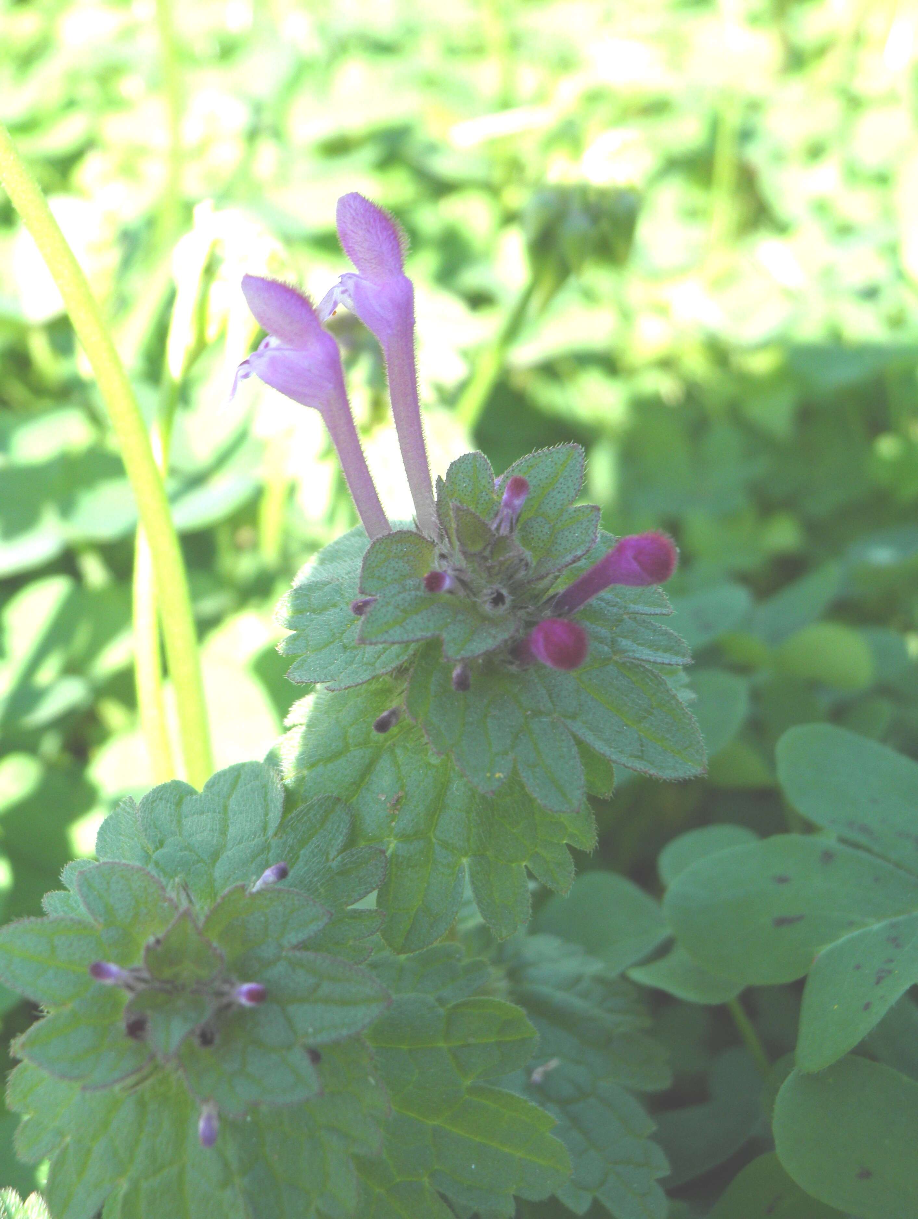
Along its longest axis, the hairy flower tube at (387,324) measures 0.016m.
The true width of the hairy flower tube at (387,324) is 0.004m.
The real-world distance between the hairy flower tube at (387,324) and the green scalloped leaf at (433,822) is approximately 0.023m.
